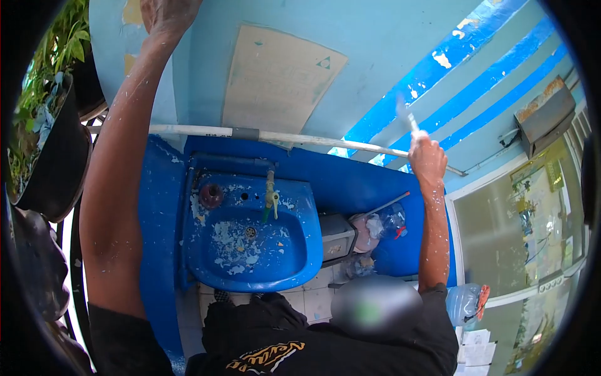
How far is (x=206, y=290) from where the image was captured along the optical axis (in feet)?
3.785

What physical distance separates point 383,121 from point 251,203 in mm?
565

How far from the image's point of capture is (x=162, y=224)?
37.5 centimetres

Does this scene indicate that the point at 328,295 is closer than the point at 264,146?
No

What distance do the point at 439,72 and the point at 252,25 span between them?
0.460 m

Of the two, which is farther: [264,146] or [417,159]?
[264,146]

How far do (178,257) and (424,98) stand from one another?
812mm

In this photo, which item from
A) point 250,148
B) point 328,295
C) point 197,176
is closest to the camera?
point 250,148

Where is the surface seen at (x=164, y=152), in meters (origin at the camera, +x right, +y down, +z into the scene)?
(-0.372, -0.079, 0.414)

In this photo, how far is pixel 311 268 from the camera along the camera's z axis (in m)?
0.737

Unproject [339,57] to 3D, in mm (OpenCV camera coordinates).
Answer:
(73, -247, 318)

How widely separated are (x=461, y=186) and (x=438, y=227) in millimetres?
972

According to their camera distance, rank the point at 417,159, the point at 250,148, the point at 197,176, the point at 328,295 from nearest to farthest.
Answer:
the point at 417,159 < the point at 250,148 < the point at 197,176 < the point at 328,295

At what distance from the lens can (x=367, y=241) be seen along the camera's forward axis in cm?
137.6

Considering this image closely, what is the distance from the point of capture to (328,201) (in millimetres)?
1357

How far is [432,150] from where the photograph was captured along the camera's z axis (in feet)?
1.070

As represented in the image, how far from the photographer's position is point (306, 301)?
57.53 inches

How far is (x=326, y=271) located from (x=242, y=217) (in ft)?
3.749

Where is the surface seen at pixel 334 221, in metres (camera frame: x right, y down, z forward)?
(0.190, 0.237, 1.136)

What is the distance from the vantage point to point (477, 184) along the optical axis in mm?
835

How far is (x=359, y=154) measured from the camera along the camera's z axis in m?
0.710

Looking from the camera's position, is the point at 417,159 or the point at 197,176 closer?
the point at 417,159

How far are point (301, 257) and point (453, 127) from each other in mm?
825
